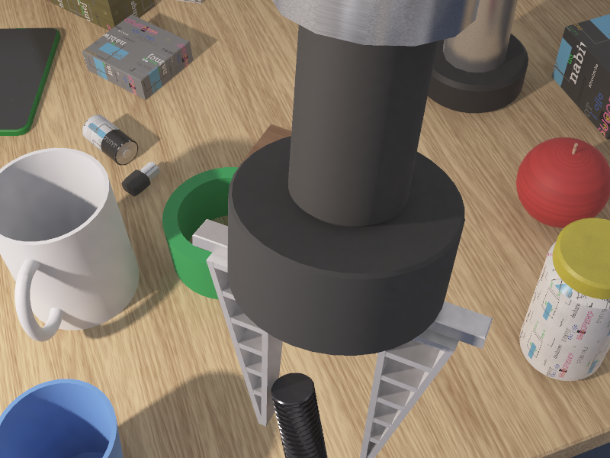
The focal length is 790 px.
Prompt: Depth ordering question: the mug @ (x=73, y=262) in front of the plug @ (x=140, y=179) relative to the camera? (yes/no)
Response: Yes

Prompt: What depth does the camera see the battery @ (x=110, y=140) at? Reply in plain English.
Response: It's roughly 71 cm from the lens.

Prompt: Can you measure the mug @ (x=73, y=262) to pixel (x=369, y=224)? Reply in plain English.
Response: 35 cm or so.

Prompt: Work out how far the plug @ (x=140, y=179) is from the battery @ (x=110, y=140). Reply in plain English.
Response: Around 5 cm.

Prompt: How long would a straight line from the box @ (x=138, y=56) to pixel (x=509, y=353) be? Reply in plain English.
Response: approx 45 cm

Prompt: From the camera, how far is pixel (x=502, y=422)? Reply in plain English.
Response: It's roughly 56 cm from the lens.

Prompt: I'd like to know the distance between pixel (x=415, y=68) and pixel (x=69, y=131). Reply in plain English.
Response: Around 59 cm, point to point.

